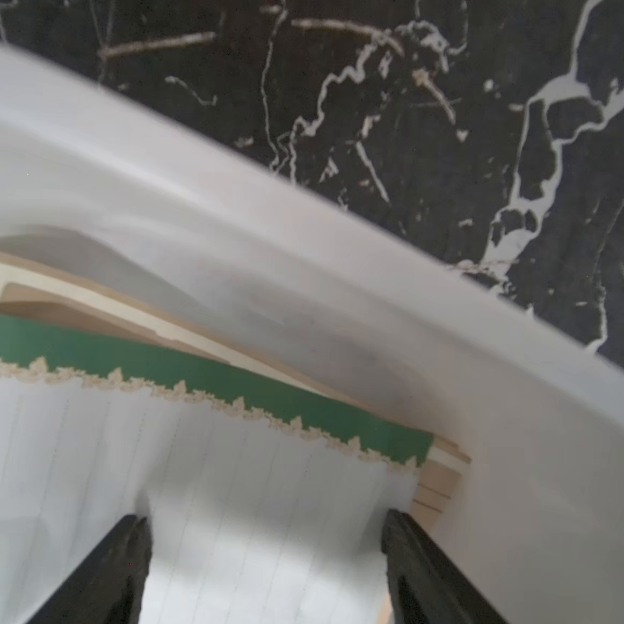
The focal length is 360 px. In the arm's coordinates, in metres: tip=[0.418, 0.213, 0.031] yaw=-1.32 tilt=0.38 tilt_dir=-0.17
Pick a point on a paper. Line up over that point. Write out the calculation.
Paper: at (80, 446)
Going straight down, the gripper lands at: (270, 531)
Gap right in the picture ≈ -0.045 m
Gap up in the picture ≈ 0.025 m
Picture right, in the arm's axes = (cos(yaw), sin(yaw)) = (cos(-1.32), sin(-1.32)) = (0.248, -0.969)
Picture up, in the arm's axes = (-sin(yaw), cos(yaw)) = (0.969, 0.248)
Move = gap right × picture right + gap up × picture up = -0.045 × (0.248, -0.969) + 0.025 × (0.969, 0.248) = (0.013, 0.050) m
Target = tip + move = (0.418, 0.213) + (0.013, 0.050) = (0.431, 0.263) m
Length of the move = √(0.013² + 0.050²) = 0.052 m
Lined up to begin with (within 0.02 m)? 0.052 ≥ 0.02, so no
